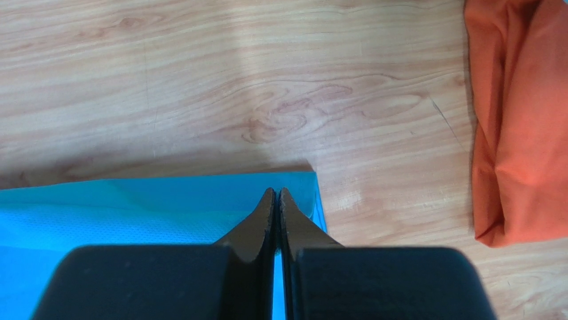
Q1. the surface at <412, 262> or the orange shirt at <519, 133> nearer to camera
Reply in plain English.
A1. The surface at <412, 262> is nearer.

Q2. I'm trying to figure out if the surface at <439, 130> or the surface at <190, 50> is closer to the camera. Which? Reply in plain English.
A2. The surface at <190, 50> is the nearer one.

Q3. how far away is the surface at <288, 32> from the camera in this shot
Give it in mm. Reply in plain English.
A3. About 185 millimetres.

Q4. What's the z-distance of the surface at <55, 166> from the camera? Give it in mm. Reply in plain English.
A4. It's roughly 194 millimetres from the lens.

